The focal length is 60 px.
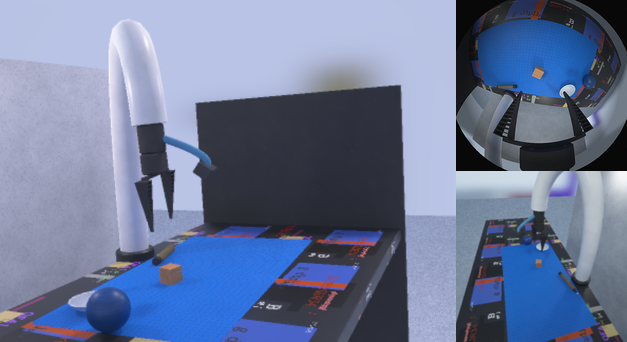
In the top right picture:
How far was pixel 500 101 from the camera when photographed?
22.8 centimetres

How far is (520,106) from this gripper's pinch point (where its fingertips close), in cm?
58.4

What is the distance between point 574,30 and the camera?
0.353ft

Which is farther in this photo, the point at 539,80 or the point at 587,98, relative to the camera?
the point at 587,98

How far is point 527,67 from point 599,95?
604 mm

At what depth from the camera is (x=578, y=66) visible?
7.57 inches

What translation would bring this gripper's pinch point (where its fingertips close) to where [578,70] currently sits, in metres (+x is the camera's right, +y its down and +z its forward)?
(0.152, -0.078, 0.084)

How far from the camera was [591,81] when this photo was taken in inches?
6.51

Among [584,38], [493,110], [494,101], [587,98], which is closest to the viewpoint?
[584,38]

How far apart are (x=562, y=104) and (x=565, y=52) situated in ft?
1.000

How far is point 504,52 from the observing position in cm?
16.3

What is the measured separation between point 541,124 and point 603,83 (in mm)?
649

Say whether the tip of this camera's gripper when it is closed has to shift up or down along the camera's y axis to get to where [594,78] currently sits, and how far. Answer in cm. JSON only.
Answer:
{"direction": "up", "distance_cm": 4.1}

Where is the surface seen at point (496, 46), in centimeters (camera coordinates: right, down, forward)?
(-18.6, -16.0, 14.1)

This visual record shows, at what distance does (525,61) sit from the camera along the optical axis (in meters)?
0.190

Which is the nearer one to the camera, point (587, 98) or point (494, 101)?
point (587, 98)

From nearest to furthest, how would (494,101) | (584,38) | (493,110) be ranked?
(584,38) < (493,110) < (494,101)

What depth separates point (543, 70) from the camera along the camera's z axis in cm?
19.2

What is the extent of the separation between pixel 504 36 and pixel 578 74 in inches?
13.62

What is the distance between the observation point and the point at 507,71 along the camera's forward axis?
8.32 inches

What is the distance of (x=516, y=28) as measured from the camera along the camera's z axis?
0.364 ft

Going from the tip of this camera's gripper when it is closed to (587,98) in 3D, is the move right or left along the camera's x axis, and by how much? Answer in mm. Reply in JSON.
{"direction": "right", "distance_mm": 341}

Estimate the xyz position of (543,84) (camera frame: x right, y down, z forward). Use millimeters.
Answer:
(9, -3, 250)

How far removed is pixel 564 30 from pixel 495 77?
0.367m

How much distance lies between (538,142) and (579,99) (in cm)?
50.1

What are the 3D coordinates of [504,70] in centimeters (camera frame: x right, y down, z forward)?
(-16.4, -6.5, 20.9)
